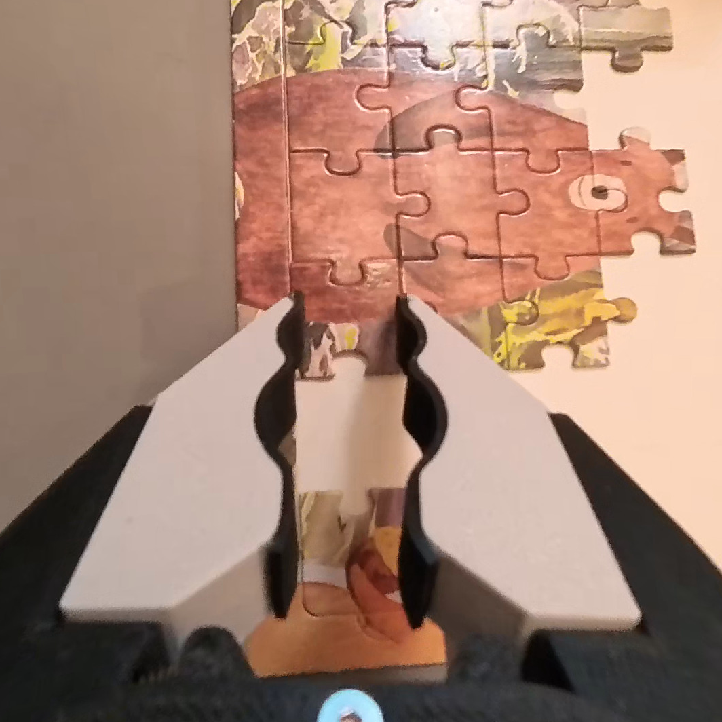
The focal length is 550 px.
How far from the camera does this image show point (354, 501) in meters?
0.158

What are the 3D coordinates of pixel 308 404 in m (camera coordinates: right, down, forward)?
(-0.016, 0.012, 0.159)

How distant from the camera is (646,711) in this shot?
0.183 ft

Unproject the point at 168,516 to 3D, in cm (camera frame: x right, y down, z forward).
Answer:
(-2.6, 2.1, 7.4)

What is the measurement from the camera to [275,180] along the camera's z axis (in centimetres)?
16.2

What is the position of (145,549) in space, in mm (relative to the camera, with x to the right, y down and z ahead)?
(-28, 24, 70)

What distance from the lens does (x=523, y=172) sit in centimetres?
17.0

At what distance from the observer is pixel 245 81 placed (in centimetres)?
16.3

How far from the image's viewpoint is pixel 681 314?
172mm

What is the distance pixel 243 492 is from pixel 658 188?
164mm

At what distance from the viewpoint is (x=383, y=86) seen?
0.168 m

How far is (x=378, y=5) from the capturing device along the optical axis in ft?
0.554

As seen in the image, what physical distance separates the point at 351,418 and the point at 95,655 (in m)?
0.105

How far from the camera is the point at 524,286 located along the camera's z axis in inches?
6.58
